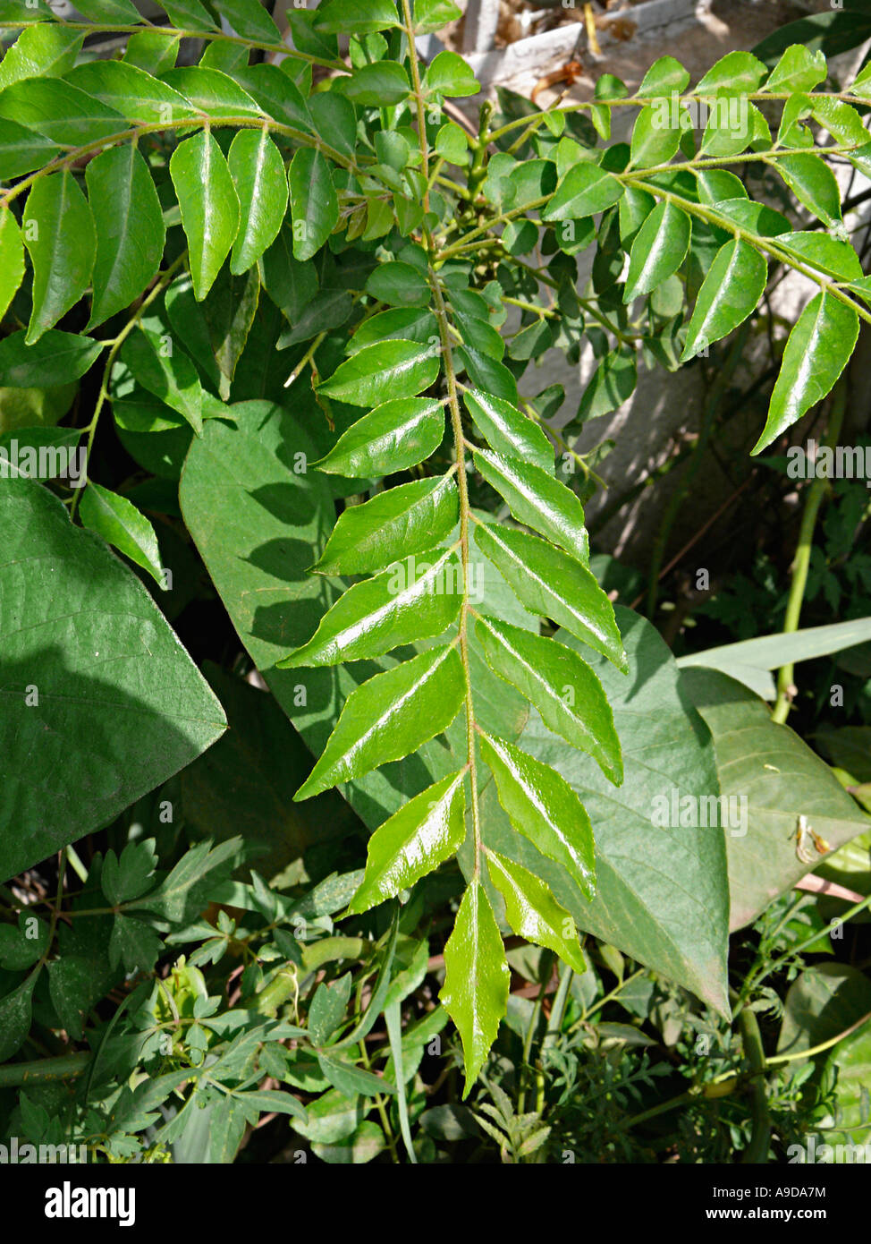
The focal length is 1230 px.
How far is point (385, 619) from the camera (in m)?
0.237
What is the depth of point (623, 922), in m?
0.339
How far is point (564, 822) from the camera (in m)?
0.236
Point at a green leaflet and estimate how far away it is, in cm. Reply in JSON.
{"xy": [476, 978], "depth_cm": 23.0}
